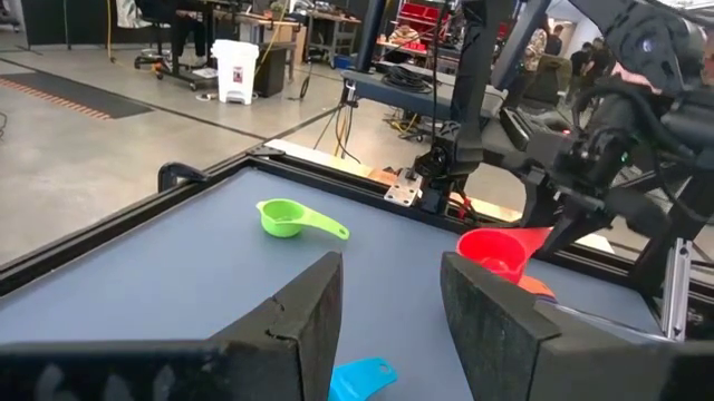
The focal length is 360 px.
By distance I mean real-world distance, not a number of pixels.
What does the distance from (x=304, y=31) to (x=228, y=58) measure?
213.3 cm

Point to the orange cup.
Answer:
(537, 286)

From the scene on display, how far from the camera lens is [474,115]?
1.884ft

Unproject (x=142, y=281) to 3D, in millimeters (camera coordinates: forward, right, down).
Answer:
(400, -244, 87)

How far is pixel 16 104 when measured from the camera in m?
2.830

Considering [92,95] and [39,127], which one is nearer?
[39,127]

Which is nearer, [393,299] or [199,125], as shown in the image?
[393,299]

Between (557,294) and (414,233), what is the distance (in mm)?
231

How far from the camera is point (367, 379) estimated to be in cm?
30.6

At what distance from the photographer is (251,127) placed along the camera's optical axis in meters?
3.390

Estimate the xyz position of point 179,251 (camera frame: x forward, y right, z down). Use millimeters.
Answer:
(456, -230, 60)

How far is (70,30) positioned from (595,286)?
603.2 cm

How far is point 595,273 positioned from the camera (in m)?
0.594

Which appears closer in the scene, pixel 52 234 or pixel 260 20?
pixel 52 234

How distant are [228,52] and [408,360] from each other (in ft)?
12.756

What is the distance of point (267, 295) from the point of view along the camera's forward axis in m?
0.419

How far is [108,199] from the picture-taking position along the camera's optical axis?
6.458ft

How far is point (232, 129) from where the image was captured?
324.3cm
